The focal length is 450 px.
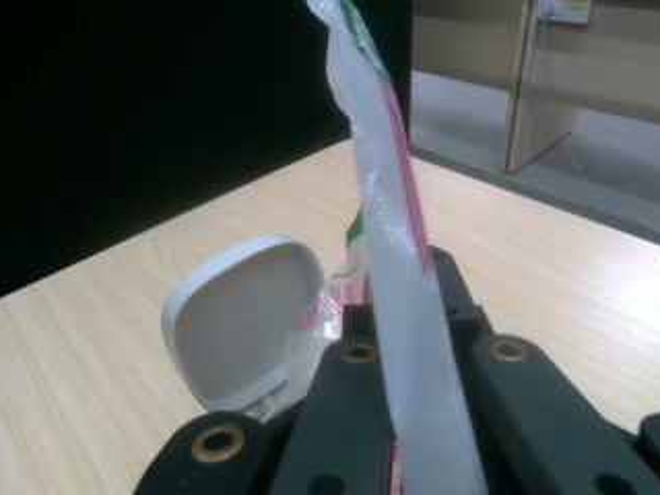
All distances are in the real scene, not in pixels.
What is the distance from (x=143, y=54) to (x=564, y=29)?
1352 mm

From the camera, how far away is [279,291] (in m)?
0.202

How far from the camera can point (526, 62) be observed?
154.4 centimetres

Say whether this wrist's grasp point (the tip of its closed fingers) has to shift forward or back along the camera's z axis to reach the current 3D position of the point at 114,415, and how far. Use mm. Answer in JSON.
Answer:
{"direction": "forward", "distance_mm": 233}

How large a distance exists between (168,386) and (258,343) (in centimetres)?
19.3

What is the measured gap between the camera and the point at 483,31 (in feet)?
5.286

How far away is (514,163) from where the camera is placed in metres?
1.793

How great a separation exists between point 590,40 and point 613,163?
2.130ft

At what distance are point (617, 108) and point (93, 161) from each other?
1551mm

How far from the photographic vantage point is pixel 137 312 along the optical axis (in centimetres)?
43.2

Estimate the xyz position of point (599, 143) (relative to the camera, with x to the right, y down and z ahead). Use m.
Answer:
(1.240, -0.481, 1.969)

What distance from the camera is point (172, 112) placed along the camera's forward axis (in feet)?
2.452

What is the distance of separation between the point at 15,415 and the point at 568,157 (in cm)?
206.8

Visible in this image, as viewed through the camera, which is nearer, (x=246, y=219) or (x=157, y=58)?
(x=246, y=219)

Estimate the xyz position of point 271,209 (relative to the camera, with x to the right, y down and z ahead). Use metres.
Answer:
(-0.070, -0.046, 0.550)

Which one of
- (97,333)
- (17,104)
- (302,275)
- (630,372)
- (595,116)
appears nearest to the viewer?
(302,275)

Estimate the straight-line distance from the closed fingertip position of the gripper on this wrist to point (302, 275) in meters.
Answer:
0.100

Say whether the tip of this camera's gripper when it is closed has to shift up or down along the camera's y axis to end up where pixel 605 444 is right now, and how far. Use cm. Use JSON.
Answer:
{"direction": "down", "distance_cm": 1.7}

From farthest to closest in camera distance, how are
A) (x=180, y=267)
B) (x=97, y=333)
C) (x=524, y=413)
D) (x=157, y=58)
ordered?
(x=157, y=58) > (x=180, y=267) > (x=97, y=333) > (x=524, y=413)

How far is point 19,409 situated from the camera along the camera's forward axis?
0.359 m

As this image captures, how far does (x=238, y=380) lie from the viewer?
20.5cm

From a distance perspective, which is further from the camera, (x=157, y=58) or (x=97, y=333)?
(x=157, y=58)

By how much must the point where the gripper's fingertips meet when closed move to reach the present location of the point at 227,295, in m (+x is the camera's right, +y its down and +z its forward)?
(-0.058, 0.013, 0.072)

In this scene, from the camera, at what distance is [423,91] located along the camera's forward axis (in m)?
2.661

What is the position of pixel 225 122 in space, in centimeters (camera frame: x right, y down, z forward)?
(-18.5, -22.3, 81.7)

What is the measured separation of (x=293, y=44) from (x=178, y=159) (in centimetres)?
30.8

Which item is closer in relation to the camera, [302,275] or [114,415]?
[302,275]
